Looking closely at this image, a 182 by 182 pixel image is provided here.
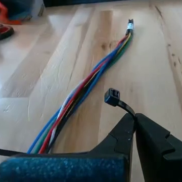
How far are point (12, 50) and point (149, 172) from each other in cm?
29.9

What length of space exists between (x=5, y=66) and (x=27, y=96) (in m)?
0.092

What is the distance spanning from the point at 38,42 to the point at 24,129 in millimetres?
186

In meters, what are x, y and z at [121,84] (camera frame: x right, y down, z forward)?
(0.037, -0.007, 0.190)

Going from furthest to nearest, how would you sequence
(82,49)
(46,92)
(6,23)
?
1. (6,23)
2. (82,49)
3. (46,92)

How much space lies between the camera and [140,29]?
0.284 m

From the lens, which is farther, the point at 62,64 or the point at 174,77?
the point at 62,64

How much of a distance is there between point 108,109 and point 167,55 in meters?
0.120

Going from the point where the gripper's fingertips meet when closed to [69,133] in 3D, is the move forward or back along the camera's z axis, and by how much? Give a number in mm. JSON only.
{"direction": "forward", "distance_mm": 50}

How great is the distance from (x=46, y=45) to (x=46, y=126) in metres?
0.175

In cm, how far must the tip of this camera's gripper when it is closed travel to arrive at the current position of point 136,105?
6.1

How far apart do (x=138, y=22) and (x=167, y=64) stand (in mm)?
142

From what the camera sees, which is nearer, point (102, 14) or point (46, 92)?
point (46, 92)

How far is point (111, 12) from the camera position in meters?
0.360

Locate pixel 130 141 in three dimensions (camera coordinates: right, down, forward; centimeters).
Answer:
(1.6, 2.1, 6.5)

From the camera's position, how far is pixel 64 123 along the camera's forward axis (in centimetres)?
16.5

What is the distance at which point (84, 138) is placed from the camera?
149 mm

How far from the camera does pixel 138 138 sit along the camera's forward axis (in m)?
0.087

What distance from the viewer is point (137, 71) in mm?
202

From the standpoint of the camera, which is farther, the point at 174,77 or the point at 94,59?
the point at 94,59

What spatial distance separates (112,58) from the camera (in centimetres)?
22.9

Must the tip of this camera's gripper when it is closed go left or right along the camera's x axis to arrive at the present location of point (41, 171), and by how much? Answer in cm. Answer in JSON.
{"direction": "left", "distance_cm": 3.9}

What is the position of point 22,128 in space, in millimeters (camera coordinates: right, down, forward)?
(-66, 37, 172)

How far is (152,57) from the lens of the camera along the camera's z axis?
21.8cm

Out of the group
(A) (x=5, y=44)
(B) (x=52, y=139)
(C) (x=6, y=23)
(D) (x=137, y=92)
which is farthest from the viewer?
(C) (x=6, y=23)

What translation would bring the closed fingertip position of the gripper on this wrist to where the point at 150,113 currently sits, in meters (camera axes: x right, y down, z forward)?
(0.030, 0.002, 0.047)

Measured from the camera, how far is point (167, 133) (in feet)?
0.228
